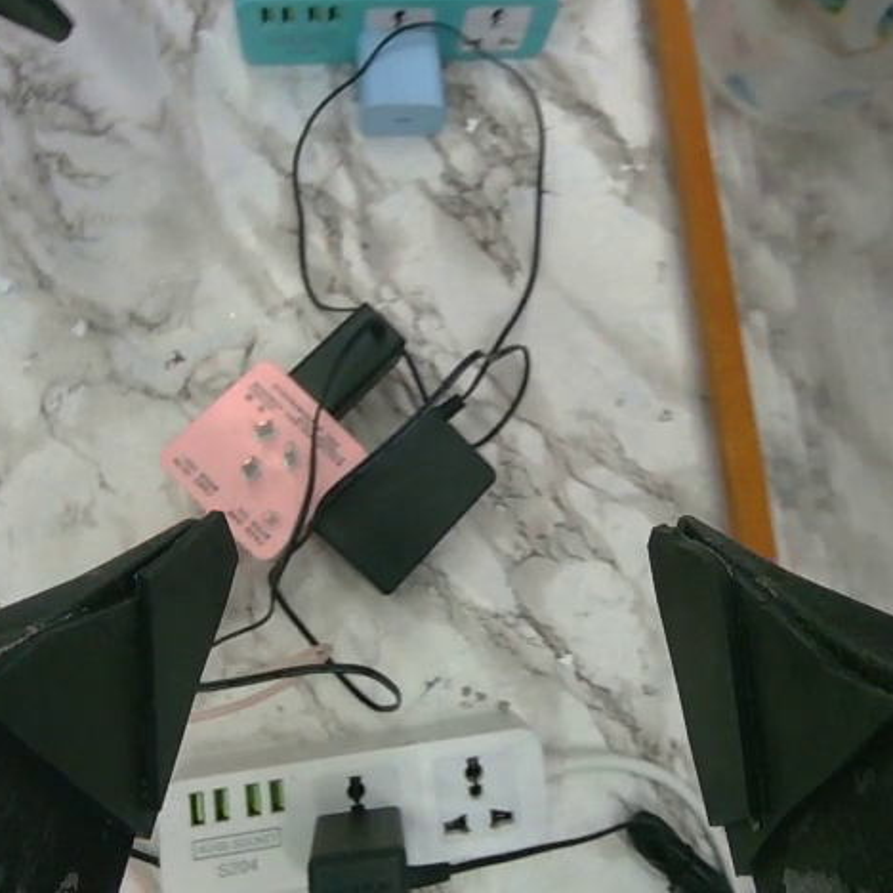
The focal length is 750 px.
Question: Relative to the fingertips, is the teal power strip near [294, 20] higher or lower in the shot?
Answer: higher

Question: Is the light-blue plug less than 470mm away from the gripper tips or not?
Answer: yep

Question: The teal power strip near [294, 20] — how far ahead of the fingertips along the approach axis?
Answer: roughly 300mm

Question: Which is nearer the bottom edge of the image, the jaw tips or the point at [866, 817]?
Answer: the point at [866, 817]

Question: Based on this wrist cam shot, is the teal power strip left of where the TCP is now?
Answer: yep

